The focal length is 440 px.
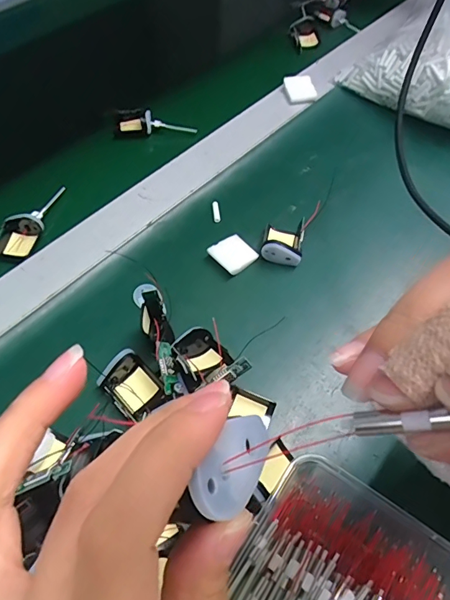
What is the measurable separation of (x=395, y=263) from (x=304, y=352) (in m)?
0.132

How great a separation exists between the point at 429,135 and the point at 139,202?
346 millimetres

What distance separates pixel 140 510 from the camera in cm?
8.9

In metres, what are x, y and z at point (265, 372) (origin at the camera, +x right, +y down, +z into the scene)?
(0.033, 0.059, 0.356)

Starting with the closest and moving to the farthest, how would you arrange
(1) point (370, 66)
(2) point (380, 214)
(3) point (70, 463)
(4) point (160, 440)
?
(4) point (160, 440)
(3) point (70, 463)
(2) point (380, 214)
(1) point (370, 66)

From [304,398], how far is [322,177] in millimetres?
244

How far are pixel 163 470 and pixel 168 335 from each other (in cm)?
26.6

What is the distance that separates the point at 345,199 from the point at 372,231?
47 mm

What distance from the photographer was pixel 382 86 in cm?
51.0

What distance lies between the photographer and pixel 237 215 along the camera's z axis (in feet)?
1.426

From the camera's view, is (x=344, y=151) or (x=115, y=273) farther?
(x=344, y=151)

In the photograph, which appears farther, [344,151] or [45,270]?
[344,151]

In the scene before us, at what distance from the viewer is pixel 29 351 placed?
14.19 inches

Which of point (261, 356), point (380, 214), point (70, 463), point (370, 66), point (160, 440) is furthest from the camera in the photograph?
point (370, 66)

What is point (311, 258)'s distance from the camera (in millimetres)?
409

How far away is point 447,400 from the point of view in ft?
0.271

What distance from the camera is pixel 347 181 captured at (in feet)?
1.549

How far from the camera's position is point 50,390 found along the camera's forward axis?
11.5 centimetres

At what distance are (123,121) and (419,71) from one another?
1.100 ft

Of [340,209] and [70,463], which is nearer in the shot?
[70,463]

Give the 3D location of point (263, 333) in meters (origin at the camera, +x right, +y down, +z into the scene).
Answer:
(0.033, 0.029, 0.371)

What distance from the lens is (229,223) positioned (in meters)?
0.429

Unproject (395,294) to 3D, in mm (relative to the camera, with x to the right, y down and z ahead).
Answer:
(151, -5, 389)
